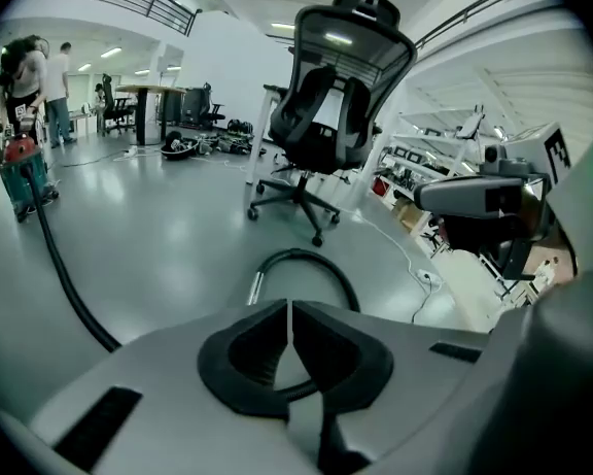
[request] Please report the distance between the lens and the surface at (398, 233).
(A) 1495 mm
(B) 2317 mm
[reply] A
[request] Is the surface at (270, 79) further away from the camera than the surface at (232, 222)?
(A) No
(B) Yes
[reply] B
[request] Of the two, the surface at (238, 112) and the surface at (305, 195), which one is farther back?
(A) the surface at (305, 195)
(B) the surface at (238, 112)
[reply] B
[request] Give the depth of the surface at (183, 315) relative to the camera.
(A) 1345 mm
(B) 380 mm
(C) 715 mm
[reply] B
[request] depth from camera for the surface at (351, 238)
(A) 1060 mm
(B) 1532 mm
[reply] A
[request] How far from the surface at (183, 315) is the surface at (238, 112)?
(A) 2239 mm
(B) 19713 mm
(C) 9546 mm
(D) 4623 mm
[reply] D
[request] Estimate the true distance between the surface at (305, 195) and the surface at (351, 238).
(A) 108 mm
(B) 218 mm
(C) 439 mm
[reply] C
